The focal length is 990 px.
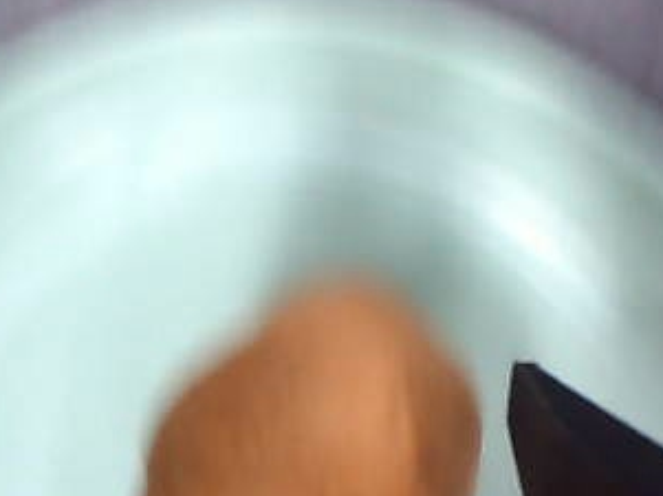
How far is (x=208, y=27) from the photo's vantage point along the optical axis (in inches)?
7.28

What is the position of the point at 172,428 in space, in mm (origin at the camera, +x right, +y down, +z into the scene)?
(-22, 26, 142)

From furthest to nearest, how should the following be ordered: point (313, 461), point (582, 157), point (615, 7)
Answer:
1. point (615, 7)
2. point (582, 157)
3. point (313, 461)

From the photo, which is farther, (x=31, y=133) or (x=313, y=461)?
(x=31, y=133)

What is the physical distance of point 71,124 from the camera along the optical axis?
19.2cm

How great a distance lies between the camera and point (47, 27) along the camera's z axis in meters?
0.212

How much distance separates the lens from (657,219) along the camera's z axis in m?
0.175

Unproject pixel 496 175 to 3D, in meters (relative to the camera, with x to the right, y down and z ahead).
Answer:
(0.030, -0.014, 0.187)

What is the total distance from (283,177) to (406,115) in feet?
0.088

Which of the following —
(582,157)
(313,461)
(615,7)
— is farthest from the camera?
(615,7)

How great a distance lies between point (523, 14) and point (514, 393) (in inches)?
3.94

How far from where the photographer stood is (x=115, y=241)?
19.7 centimetres

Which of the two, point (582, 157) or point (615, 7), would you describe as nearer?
point (582, 157)

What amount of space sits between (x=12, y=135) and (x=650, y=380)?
0.125 m

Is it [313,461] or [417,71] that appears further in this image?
[417,71]

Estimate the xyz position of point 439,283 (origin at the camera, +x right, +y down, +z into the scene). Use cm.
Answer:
(2.0, 0.6, 19.0)

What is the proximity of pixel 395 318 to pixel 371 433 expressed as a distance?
0.018m

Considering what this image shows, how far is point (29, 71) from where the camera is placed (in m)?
0.184

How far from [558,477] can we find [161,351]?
9.9 centimetres

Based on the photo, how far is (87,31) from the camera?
183 millimetres

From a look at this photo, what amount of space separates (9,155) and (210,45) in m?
0.045

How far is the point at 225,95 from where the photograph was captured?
193 millimetres

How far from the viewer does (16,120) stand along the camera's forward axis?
188 millimetres
